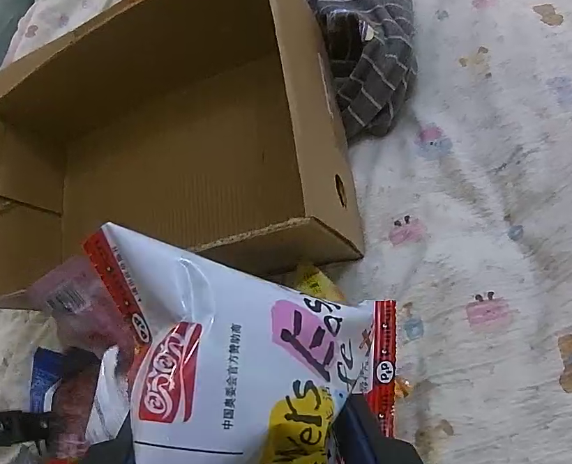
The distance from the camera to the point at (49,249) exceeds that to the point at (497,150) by 4.7 inches.
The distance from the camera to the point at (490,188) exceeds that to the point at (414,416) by 2.0 inches.
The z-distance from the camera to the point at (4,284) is 11.9 inches.
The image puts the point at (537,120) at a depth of 9.0 inches.
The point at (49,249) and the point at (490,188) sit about 14.3 inches from each other.
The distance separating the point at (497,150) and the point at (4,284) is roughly 14.9 inches.
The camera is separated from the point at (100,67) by 12.0 inches.
